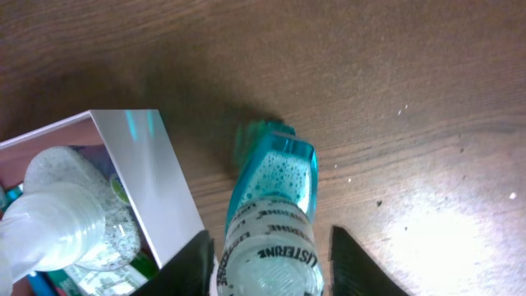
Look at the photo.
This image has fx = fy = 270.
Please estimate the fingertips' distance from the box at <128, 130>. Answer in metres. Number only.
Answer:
0.134
